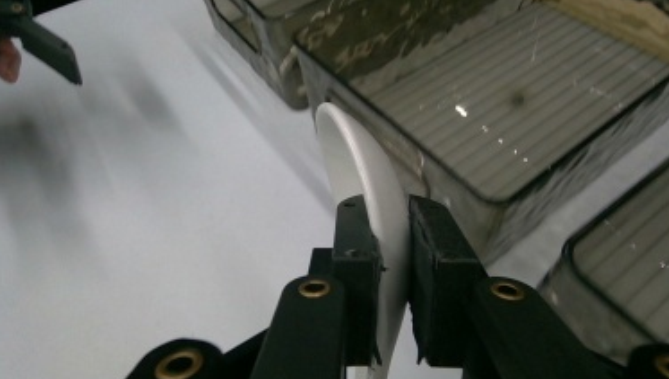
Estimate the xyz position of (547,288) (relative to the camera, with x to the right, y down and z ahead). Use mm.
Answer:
(83, 38, 147)

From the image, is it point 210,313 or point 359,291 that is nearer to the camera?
point 359,291

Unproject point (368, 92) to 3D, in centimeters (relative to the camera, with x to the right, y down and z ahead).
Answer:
(2.6, -7.4, 29.8)

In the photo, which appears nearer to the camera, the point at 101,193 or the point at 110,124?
the point at 101,193

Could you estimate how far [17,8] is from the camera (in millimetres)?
246

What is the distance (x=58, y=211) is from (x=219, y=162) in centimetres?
11.4

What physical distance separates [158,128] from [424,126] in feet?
0.664

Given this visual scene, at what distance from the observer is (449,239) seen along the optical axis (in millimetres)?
79

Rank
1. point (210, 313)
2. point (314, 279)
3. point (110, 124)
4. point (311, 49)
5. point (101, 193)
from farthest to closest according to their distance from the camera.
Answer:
1. point (110, 124)
2. point (101, 193)
3. point (311, 49)
4. point (210, 313)
5. point (314, 279)

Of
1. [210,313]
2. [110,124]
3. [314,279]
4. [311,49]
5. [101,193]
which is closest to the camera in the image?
[314,279]

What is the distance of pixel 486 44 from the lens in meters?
0.315

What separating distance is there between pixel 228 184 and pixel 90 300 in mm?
105

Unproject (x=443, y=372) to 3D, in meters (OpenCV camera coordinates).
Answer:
(0.052, 0.088, 0.182)

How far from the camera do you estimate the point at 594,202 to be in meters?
0.222

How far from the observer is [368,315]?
7.3 centimetres

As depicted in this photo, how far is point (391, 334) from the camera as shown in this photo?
0.086 m

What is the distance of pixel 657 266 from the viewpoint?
195 mm

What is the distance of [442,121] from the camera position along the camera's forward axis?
27.2 centimetres

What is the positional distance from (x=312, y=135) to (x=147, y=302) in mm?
149

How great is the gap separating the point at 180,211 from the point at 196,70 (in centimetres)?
14.4

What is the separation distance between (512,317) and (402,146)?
122 mm

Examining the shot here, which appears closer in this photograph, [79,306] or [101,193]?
[79,306]

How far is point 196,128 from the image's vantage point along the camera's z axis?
30.3cm
